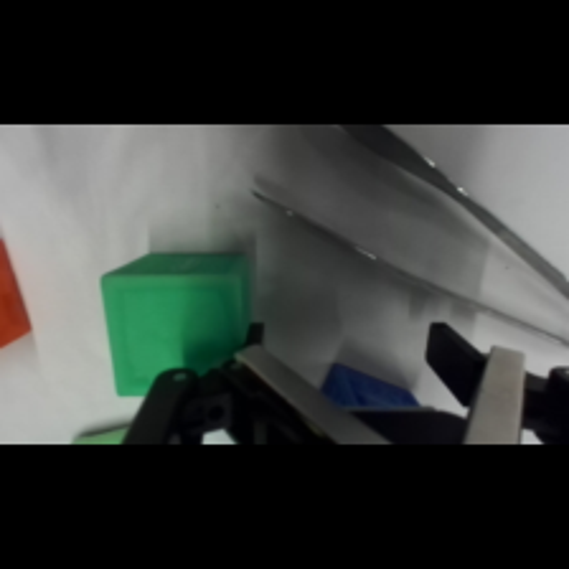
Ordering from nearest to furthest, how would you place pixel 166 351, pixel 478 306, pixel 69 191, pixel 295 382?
pixel 295 382
pixel 166 351
pixel 69 191
pixel 478 306

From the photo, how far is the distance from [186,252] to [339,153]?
98 millimetres

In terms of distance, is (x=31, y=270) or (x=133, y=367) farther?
(x=31, y=270)

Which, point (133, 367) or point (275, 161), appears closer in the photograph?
point (133, 367)

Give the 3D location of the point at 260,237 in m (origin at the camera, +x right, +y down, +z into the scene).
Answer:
(-0.014, -0.028, 0.171)

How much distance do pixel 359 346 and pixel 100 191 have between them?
17.0 centimetres

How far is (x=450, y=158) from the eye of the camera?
0.17 m

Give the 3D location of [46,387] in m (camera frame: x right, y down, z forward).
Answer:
(-0.147, 0.061, 0.189)

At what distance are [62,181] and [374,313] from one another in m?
0.19

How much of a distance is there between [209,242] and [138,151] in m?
0.06

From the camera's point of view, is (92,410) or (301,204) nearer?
(301,204)

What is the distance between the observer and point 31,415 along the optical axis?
0.637ft

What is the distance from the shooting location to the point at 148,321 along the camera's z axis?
0.12m

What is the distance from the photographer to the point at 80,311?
7.00 inches

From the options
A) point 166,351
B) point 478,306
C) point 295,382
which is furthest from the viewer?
point 478,306

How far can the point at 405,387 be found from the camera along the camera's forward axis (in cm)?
20.0

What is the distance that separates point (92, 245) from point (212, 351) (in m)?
0.10

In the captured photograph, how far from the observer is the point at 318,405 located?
8.2 cm

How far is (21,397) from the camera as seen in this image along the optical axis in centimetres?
19.1

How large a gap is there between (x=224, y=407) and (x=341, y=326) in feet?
0.34

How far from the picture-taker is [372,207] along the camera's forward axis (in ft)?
0.56

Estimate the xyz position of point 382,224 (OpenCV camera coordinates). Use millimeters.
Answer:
(54, -36, 172)

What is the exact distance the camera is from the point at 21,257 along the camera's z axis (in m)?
0.17
